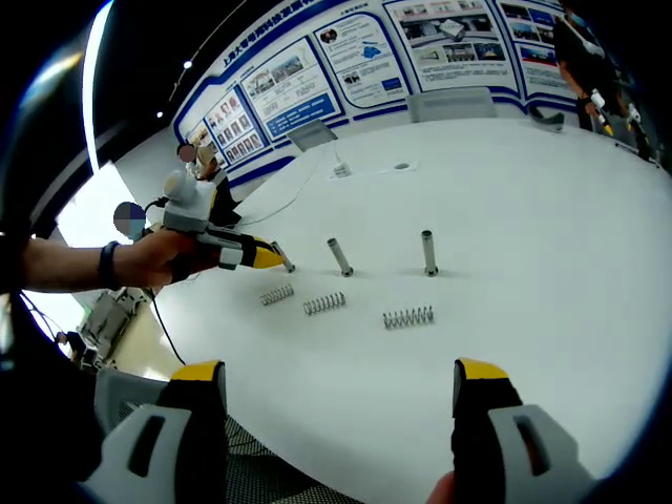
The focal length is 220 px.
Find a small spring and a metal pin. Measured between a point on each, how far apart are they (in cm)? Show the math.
Small spring: pixel (330, 301), depth ≈ 27.4 cm
Metal pin: pixel (347, 270), depth ≈ 29.5 cm
Difference across the image ≈ 4.4 cm
Depth difference = 29.5 - 27.4 = 2.1 cm
Total distance = √(difference across the image² + depth difference²) = √(4.4² + 2.1²) = 4.9 cm
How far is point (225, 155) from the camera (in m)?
3.102
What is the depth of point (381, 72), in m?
1.493
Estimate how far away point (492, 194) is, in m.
0.303
